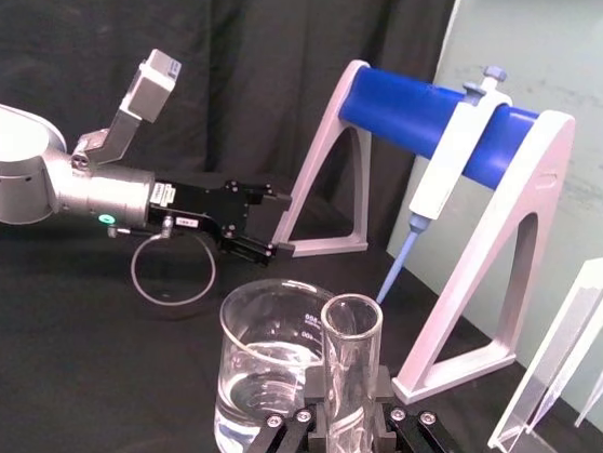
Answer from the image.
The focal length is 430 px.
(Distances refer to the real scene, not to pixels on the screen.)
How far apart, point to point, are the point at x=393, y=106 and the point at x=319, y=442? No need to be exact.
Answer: Around 411 millimetres
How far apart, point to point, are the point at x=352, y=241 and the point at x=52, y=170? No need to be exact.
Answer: Around 432 millimetres
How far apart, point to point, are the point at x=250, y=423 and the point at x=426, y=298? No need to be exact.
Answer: Around 370 millimetres
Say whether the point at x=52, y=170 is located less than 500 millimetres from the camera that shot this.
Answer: Yes
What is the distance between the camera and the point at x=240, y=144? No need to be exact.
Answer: Around 913 millimetres
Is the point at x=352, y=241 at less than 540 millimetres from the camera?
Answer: No
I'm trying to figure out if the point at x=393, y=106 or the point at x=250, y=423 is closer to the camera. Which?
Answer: The point at x=250, y=423
